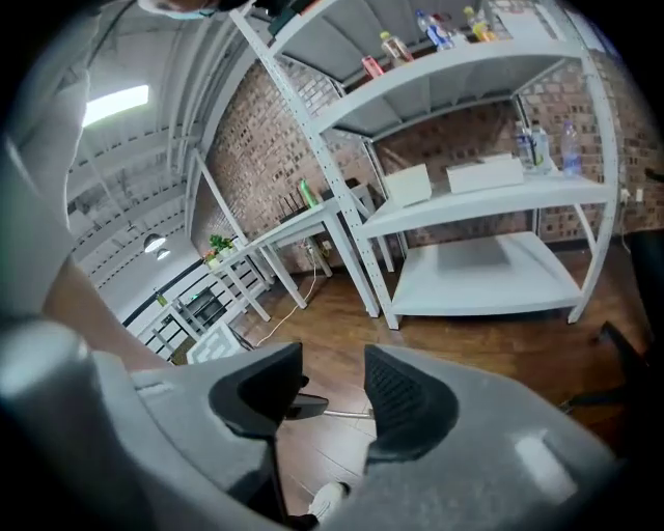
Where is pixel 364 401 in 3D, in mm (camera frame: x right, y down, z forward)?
(138, 583, 558)

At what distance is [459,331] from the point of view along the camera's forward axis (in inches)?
24.06

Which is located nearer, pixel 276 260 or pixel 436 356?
pixel 436 356

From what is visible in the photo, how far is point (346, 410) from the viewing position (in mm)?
555

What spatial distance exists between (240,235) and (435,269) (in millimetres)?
2421

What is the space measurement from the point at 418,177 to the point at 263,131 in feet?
5.02

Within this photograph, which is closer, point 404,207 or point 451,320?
point 404,207

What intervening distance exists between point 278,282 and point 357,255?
59.07 inches

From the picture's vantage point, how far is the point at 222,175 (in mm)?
1776

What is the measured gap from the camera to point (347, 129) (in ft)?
1.73

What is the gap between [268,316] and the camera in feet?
5.03

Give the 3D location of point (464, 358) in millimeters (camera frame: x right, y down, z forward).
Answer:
(560, 384, 500)

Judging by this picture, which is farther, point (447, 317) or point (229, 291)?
point (229, 291)

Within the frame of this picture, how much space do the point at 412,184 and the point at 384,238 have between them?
710 millimetres

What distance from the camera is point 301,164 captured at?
3.890 feet

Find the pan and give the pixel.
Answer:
[295,406]

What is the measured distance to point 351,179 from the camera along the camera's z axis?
1007 mm

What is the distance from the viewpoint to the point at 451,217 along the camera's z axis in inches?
15.41
